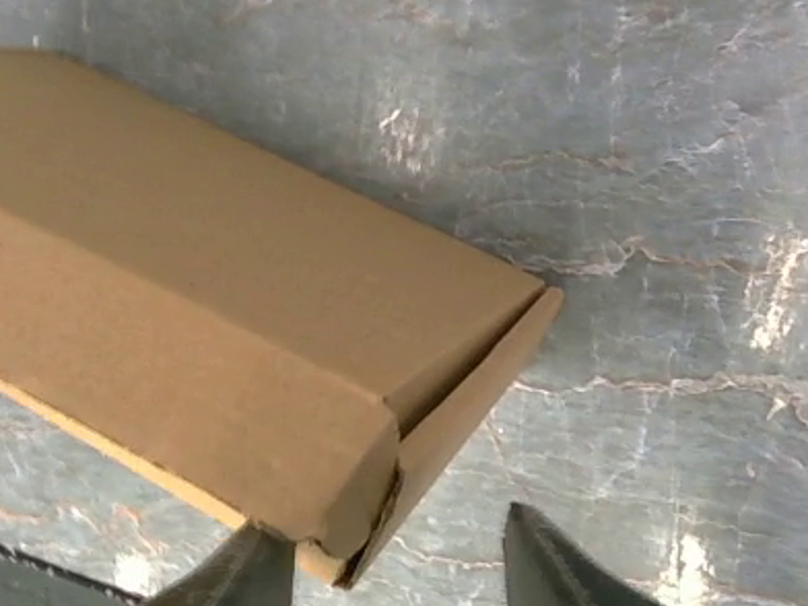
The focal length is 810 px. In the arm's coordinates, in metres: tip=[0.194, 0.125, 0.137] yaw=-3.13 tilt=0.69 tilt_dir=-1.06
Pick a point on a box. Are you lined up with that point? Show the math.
Box: at (262, 339)
Where the gripper would land if lowered straight down: (396, 522)
Error right in the picture ≈ -0.022 m
Error up in the picture ≈ 0.034 m
Picture right, in the arm's axes = (cos(yaw), sin(yaw)) = (cos(-3.13), sin(-3.13)) = (-1.000, -0.012)
Picture up, in the arm's axes = (-sin(yaw), cos(yaw)) = (0.012, -1.000)
Move = error right · picture right + error up · picture up = -0.022 · (-1.000, -0.012) + 0.034 · (0.012, -1.000) = (0.022, -0.034) m
New position = tip + move = (0.194, 0.125) + (0.022, -0.034) = (0.216, 0.091) m
Distance to move = √(0.022² + (-0.034)²) = 0.040 m
Lined up (within 0.02 m)? 0.040 ≥ 0.02, so no
